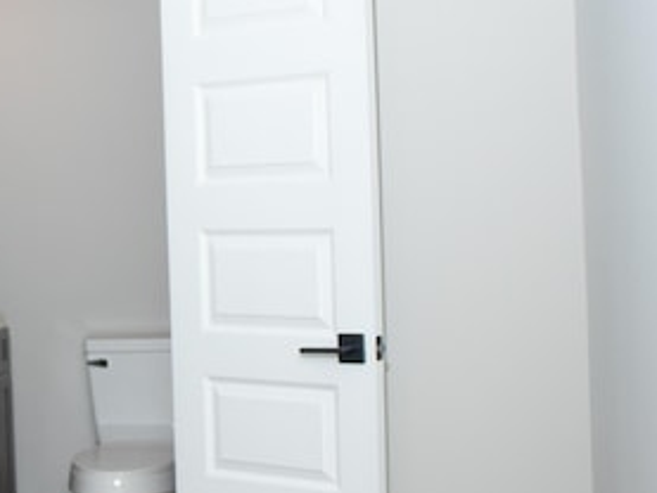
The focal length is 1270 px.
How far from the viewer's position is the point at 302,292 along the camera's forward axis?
122 inches

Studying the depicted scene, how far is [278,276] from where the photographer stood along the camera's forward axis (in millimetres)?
3121

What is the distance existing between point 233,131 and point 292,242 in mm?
321

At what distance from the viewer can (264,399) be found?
3.16m

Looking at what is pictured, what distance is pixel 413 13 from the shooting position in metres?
3.33

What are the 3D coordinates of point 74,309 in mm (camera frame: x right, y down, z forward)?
(-933, 231, 4615)

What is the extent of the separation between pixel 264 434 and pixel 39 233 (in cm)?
181

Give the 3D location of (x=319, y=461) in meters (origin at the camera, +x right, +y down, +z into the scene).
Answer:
(-0.02, 0.52, 3.09)

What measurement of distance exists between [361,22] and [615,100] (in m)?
0.60

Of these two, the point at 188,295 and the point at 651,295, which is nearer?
the point at 651,295

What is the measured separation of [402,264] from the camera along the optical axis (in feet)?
11.0

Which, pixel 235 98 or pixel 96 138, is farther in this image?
pixel 96 138

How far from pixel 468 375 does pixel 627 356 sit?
1.96 ft

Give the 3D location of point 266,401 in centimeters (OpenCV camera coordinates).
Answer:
(-15, 39, 316)

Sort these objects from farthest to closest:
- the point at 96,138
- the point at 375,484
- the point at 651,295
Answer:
the point at 96,138, the point at 375,484, the point at 651,295

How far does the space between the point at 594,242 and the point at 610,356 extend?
310 millimetres

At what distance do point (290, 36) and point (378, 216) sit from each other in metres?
0.48

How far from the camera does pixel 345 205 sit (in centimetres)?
304

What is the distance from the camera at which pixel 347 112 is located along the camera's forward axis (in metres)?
3.02

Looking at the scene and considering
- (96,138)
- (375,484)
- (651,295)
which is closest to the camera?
(651,295)

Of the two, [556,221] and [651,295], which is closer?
[651,295]

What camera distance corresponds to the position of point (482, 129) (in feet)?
10.9

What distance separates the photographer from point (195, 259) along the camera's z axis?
10.6 feet
